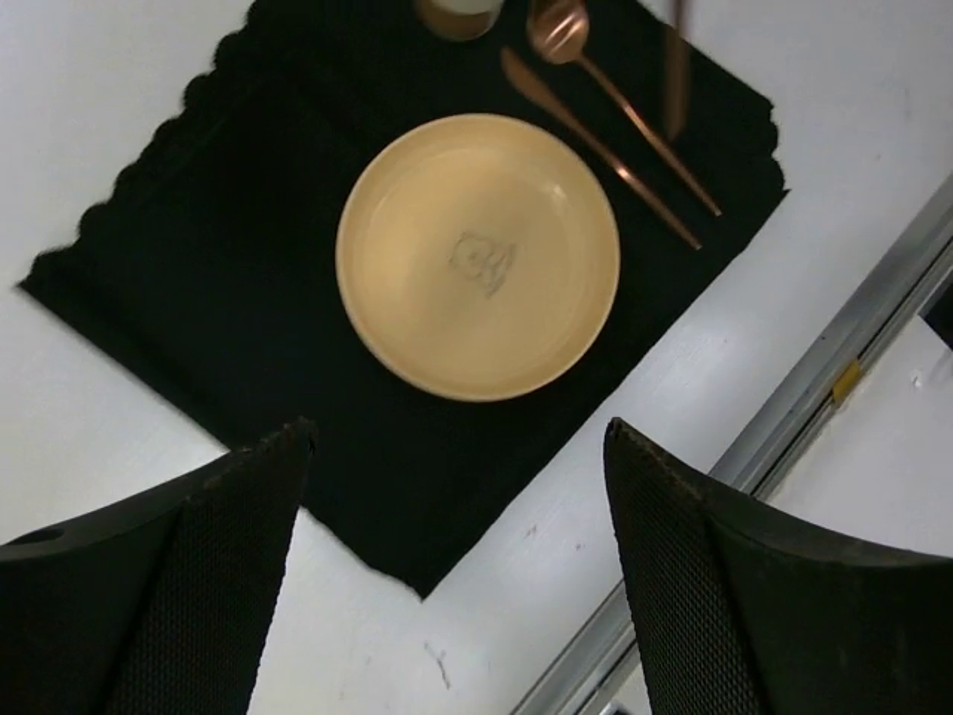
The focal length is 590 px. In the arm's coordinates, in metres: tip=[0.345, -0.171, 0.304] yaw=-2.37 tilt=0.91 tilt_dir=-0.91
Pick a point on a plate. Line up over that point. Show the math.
Plate: at (477, 256)
Where the gripper would land: (418, 393)
Offset right in the picture ≈ 0.042 m
Offset up in the picture ≈ 0.101 m
Picture right, in the arm's axes = (cos(yaw), sin(yaw)) = (cos(-2.37), sin(-2.37)) = (-0.717, -0.697)
Picture up, in the arm's axes = (-sin(yaw), cos(yaw)) = (0.697, -0.717)
Move = offset right × picture right + offset up × picture up = 0.042 × (-0.717, -0.697) + 0.101 × (0.697, -0.717) = (0.040, -0.102) m
Target = tip + move = (0.345, -0.171) + (0.040, -0.102) = (0.385, -0.273) m
Distance to move = √(0.040² + (-0.102)²) = 0.110 m
Lined up before the move (within 0.02 m)? 0.110 ≥ 0.02, so no
